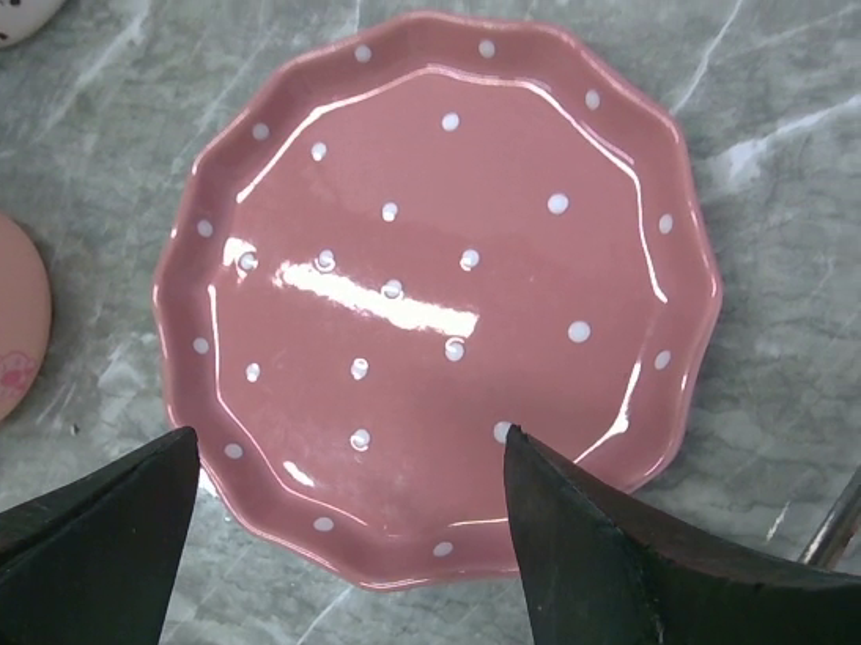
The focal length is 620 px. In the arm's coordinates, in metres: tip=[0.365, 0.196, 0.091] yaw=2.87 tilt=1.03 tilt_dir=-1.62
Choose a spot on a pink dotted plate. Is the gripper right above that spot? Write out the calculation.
Pink dotted plate: at (436, 277)
Where the gripper would land: (428, 443)
Error right in the image ≈ 0.004 m
Error up in the image ≈ 0.058 m
Image right, in the arm's axes = (cos(yaw), sin(yaw)) = (cos(2.87), sin(2.87)) = (-0.963, 0.268)
Image up, in the arm's axes = (-sin(yaw), cos(yaw)) = (-0.268, -0.963)
Move = error right × image right + error up × image up = 0.004 × (-0.963, 0.268) + 0.058 × (-0.268, -0.963) = (-0.019, -0.055) m
Goal = tip + move = (0.365, 0.196) + (-0.019, -0.055) = (0.346, 0.141) m
Distance to move = √((-0.019)² + (-0.055)²) = 0.058 m
Lined up (within 0.02 m)? 0.058 ≥ 0.02, so no
